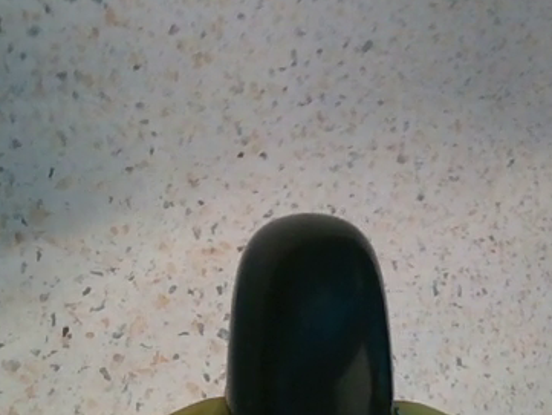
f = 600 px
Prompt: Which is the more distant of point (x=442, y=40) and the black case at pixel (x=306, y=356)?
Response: point (x=442, y=40)

